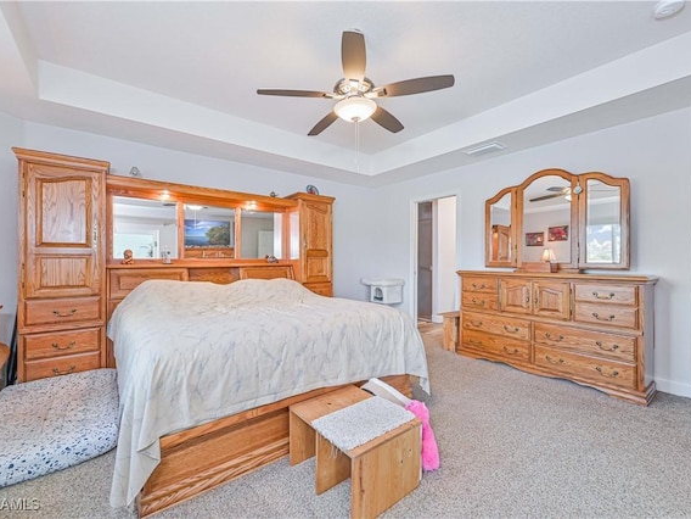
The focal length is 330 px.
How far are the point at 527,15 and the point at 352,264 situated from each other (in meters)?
3.96

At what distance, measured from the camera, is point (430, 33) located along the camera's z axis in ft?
7.62

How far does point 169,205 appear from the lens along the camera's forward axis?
149 inches

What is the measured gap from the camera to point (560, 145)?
11.8ft

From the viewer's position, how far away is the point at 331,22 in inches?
86.7

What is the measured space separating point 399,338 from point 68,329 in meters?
2.83

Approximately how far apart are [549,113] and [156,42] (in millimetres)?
3337

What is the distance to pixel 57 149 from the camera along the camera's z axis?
3.19m

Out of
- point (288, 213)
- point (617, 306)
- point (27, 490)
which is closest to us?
point (27, 490)

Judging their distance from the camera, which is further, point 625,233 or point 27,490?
point 625,233

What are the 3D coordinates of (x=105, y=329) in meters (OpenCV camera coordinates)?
(-2.19, 0.64, 2.99)

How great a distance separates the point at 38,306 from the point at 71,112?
1685 millimetres

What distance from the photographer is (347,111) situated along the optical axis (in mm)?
2500

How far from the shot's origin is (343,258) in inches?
214

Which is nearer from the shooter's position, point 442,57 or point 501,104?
point 442,57

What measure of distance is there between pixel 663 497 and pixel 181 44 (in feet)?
13.3

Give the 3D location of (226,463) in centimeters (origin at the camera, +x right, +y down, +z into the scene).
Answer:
(-66, 113, 182)

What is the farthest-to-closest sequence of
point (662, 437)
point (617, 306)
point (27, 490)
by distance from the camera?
point (617, 306)
point (662, 437)
point (27, 490)

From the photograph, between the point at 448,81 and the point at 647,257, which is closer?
the point at 448,81

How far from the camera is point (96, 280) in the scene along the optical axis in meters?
2.95

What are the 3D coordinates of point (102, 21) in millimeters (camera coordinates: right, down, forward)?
(-1622, -1590, 2193)

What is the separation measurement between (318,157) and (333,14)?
230cm

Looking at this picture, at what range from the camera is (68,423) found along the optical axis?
2.09 meters
